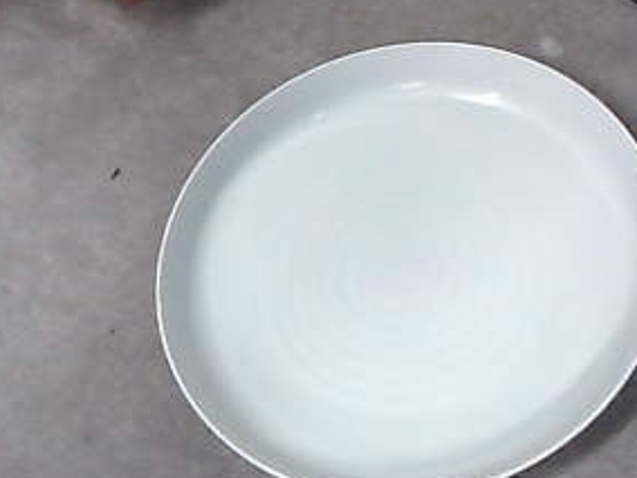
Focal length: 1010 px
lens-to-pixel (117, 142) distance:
458 millimetres
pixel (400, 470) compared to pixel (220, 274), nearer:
pixel (400, 470)
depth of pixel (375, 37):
448 millimetres
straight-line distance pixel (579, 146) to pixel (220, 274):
144 millimetres
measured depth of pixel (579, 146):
392 millimetres
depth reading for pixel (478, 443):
353 millimetres
